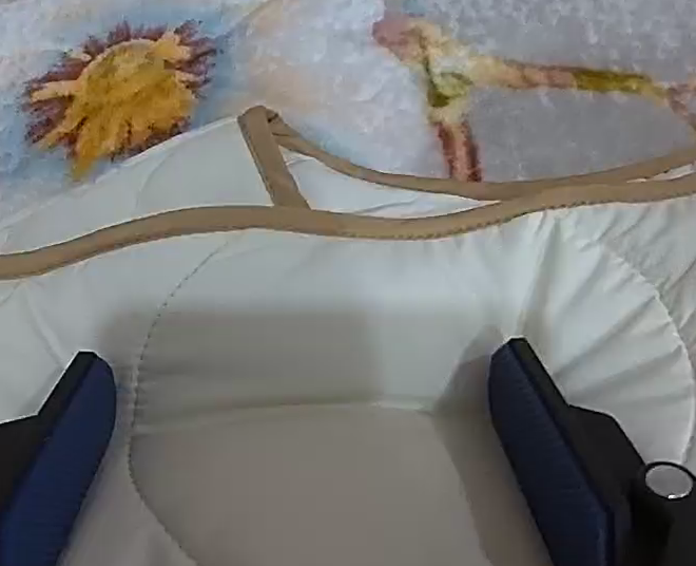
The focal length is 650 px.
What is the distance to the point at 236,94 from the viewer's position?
0.626ft

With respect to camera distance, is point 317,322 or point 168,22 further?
point 168,22

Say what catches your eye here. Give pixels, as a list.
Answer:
- tan binding (194, 221)

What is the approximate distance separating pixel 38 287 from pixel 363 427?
79mm

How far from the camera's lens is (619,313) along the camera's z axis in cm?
12.6

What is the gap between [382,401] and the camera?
0.12m

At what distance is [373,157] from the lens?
173mm

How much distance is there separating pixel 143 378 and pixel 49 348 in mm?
24

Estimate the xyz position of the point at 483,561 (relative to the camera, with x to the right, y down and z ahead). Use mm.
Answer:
(23, 48, 102)

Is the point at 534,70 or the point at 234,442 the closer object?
the point at 234,442

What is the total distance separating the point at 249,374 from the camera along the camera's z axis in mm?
127

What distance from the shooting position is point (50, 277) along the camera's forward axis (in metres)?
0.14

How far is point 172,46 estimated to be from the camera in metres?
0.20

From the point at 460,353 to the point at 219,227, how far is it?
2.18 inches

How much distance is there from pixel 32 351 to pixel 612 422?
0.12 meters

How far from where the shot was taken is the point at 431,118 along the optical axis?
0.18 metres

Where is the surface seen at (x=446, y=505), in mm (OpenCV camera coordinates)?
(18, 39, 109)

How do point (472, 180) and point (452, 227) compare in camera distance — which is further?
point (472, 180)
